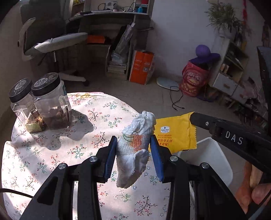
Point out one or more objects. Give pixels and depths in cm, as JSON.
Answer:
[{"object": "tablecloth", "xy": [69, 148], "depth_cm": 24.5}]

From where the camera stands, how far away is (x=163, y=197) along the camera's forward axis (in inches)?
7.52

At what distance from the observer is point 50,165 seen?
194 mm

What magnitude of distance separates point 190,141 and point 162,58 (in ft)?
4.022

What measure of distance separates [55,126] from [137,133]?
308 millimetres

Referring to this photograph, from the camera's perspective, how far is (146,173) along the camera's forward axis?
238 millimetres

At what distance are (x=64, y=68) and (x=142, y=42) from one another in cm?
97.8

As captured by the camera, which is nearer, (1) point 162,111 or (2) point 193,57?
(1) point 162,111

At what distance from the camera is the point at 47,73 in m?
0.822

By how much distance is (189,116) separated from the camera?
15.4 cm

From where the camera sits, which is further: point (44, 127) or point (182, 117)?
point (44, 127)

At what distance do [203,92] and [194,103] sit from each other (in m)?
0.328

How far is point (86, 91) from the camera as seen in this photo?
0.882 metres

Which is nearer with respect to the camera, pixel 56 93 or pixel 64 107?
pixel 56 93

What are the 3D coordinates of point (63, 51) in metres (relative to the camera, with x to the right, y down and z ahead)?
(-0.818, -0.680, 0.887)

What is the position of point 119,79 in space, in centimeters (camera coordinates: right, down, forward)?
(-16.7, -31.9, 109.7)

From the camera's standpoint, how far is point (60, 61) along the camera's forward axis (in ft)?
3.015

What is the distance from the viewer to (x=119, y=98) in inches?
34.45
